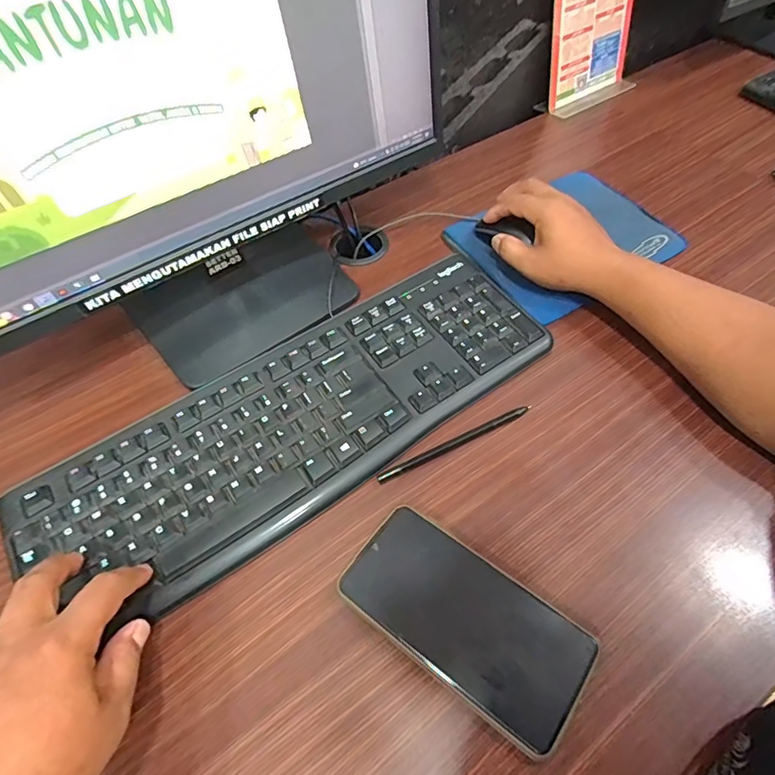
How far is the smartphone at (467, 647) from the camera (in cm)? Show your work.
Edges: (368, 541), (575, 707)
Physical size across the line of sight: about 17.5 cm
Apparent size = sqrt((575 - 368)^2 + (707 - 541)^2) = 265 px
Focal length: about 500 px
Depth = focal length * physical size / apparent size = 500 * 17.5 / 265 = 33.0 cm
